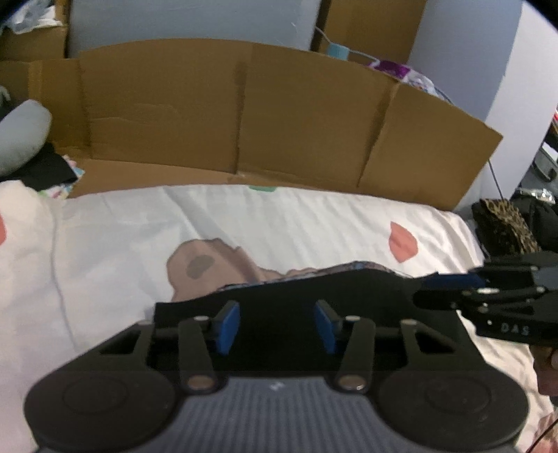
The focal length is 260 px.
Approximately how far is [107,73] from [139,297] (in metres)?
0.369

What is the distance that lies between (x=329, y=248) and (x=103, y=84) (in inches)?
17.60

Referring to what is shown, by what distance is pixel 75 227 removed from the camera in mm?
235

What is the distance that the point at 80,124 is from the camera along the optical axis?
1.091ft

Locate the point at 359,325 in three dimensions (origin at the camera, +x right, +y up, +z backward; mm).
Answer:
(29, -29, -88)

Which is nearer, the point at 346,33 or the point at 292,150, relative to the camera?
the point at 292,150

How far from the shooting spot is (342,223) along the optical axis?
1.102ft

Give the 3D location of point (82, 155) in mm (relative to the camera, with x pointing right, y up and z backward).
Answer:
(-392, 179, -372)

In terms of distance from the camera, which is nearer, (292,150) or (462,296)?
(462,296)

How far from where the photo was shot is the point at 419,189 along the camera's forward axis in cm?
38.9

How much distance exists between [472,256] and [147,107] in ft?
1.856

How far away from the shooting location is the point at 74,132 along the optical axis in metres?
0.342

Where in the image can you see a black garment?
(314, 289)

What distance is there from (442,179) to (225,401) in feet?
1.496

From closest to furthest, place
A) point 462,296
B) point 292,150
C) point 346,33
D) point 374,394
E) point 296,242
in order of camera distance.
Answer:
point 374,394 → point 462,296 → point 296,242 → point 292,150 → point 346,33

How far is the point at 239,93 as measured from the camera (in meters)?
0.309

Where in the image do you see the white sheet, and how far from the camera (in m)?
(314,223), 0.326 m

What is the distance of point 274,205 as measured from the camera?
33.3 cm

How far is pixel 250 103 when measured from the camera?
0.315 m
